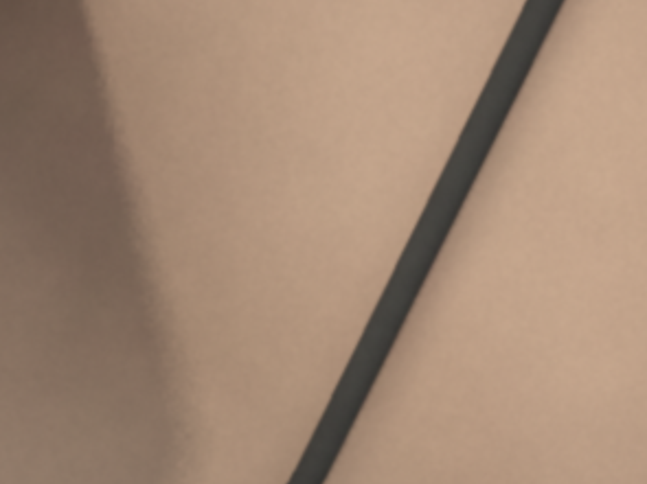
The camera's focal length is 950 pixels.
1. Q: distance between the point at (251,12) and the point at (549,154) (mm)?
~34 mm
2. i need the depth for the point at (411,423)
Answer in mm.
It's 104 mm away.
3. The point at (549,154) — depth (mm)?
I'd say 101 mm.
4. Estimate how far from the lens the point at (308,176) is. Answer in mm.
About 97 mm.
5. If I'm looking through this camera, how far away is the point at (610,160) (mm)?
Around 103 mm.
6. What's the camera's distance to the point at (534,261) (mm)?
Its depth is about 103 mm.
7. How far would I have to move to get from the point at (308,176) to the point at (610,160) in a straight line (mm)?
That's roughly 32 mm.
